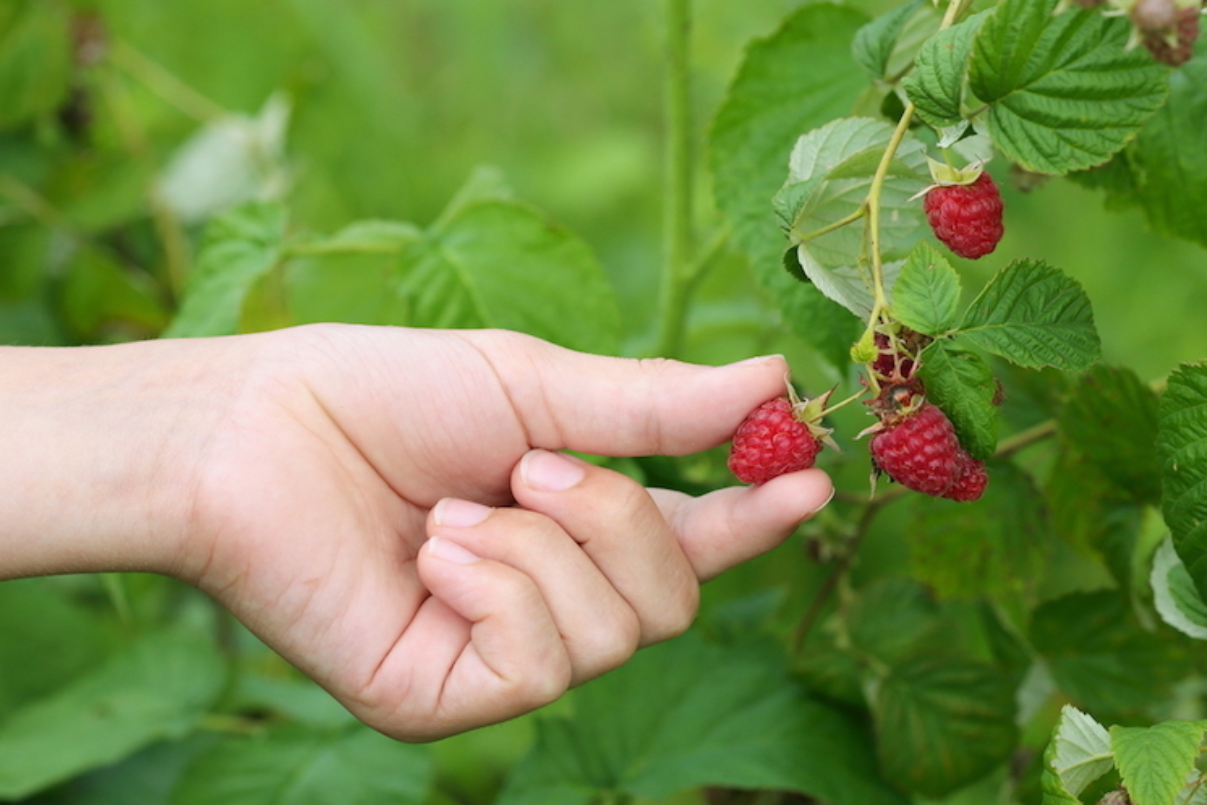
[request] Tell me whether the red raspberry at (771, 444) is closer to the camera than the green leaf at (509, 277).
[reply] yes
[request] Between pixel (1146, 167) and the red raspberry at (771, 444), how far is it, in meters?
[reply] approx. 0.105 m
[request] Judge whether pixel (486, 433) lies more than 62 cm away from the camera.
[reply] no
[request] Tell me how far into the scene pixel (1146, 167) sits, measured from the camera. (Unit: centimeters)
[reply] approx. 37.3 cm
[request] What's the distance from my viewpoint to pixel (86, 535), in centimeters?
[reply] approx. 38.4 cm
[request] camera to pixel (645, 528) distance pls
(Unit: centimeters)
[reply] approx. 37.7 cm
